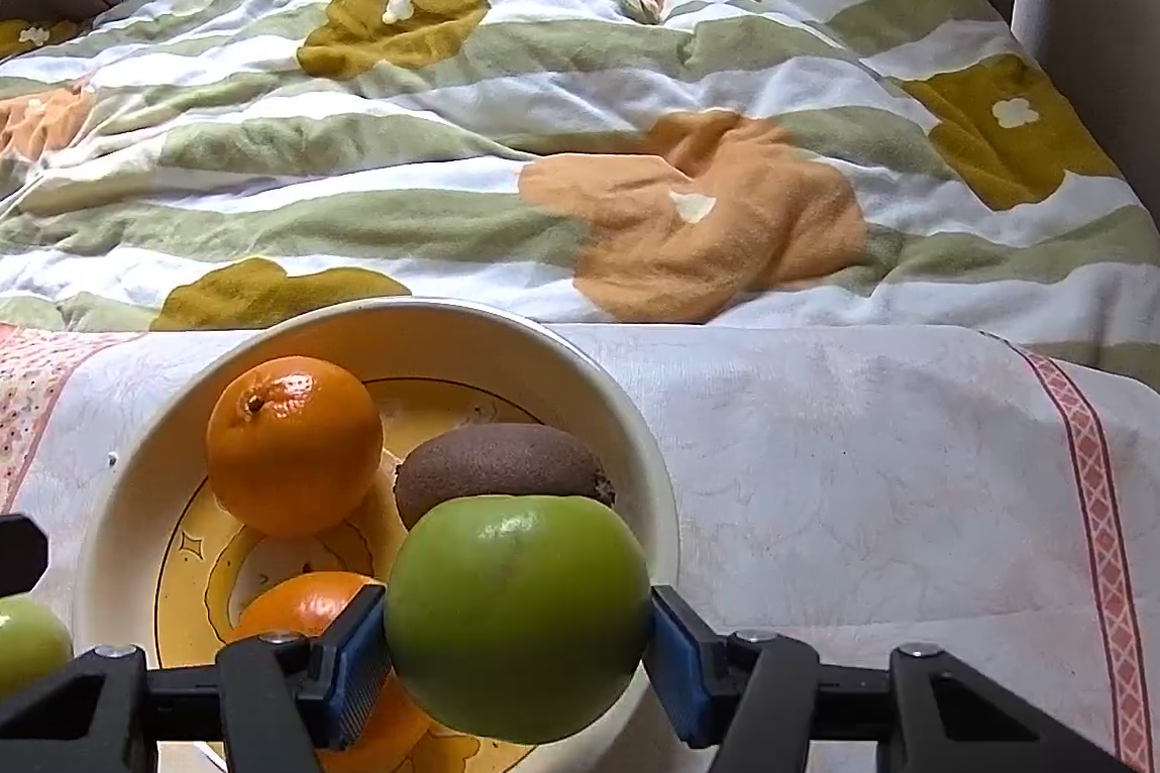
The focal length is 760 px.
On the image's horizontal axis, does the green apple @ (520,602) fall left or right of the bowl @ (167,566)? right
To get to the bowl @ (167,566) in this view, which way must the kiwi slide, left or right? left
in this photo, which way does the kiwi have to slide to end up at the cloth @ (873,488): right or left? right
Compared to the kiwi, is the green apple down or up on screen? down
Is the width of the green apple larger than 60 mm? nope
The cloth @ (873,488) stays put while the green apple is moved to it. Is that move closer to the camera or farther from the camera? farther
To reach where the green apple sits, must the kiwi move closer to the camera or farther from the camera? closer
